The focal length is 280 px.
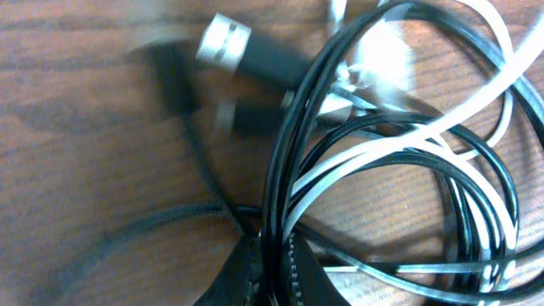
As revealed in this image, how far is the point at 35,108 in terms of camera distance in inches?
3.58

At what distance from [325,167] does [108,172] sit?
7.7cm

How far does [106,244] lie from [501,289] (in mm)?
160

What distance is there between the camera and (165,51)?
9.9cm

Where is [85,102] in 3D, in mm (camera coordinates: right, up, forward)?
(-65, 18, 94)

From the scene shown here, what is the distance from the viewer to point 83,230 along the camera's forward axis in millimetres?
93

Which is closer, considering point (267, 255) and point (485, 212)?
point (267, 255)

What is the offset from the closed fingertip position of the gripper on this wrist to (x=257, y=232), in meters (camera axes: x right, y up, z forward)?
(-0.005, 0.004, 0.008)

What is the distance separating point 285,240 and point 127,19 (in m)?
0.096

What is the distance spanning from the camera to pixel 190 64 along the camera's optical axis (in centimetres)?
10.1

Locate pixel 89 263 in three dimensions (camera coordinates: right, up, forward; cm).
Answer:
(-6.3, -3.8, 9.3)

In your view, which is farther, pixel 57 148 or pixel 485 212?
pixel 485 212

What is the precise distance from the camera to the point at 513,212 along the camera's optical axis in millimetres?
120

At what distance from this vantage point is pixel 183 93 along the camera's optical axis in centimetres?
10.0

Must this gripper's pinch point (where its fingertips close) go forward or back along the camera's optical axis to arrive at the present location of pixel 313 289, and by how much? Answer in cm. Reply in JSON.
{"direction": "back", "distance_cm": 3.5}

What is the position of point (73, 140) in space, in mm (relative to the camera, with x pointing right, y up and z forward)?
(-68, 4, 93)

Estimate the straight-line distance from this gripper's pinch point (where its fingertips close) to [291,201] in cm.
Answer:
1.8

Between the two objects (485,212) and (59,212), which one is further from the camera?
(485,212)

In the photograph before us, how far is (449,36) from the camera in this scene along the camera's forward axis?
12.2cm

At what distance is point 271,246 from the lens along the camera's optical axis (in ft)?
0.305

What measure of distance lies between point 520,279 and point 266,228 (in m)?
0.119

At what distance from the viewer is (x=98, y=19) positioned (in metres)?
0.095

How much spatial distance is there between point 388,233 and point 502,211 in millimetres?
50

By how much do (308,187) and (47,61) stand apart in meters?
0.100

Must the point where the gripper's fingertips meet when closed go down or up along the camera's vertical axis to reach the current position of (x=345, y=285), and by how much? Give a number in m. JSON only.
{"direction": "down", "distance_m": 0.019}
